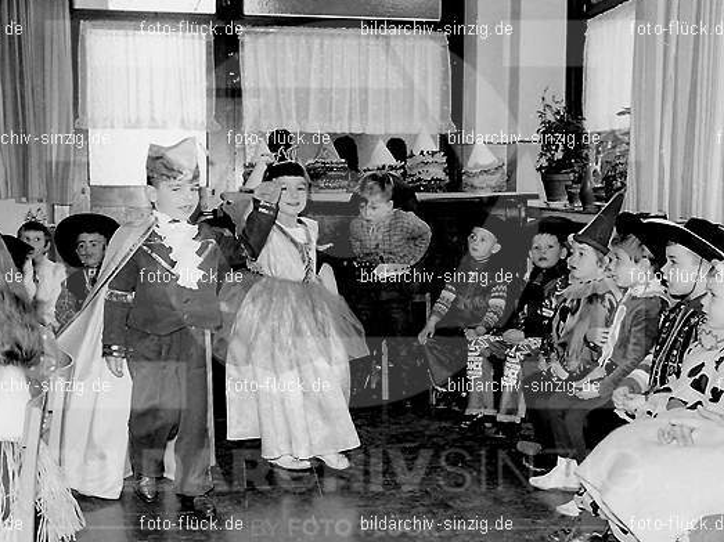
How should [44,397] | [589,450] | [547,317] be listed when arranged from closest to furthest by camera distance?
[44,397], [589,450], [547,317]

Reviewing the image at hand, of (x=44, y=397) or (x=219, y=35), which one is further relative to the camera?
(x=219, y=35)

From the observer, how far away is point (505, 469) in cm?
412

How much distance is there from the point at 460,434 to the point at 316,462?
2.75 feet

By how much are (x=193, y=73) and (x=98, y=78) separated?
0.64m

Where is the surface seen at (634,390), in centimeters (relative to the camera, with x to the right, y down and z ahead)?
(89, 39, 304)

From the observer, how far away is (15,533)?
2.44 meters

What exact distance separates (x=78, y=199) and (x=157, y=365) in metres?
3.14

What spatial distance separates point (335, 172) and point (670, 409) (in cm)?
401

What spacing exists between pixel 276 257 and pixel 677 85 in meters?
2.00

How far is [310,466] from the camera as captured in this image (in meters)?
4.15

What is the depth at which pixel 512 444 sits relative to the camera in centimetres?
453

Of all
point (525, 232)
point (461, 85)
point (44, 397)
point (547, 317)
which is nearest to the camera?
point (44, 397)

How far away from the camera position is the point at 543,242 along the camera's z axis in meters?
4.54

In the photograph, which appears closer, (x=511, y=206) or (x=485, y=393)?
(x=485, y=393)

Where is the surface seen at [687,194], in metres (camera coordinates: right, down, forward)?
(1.45, -0.34, 4.14)

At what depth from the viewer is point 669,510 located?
2132mm

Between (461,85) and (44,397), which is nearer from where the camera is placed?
(44,397)

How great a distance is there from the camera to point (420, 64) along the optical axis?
6707 millimetres

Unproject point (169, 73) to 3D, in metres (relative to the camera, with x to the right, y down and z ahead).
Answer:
(-1.32, -1.36, 6.35)

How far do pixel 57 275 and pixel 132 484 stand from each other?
3.97 feet

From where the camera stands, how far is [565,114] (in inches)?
243

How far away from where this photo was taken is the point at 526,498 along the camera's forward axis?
3.73 metres
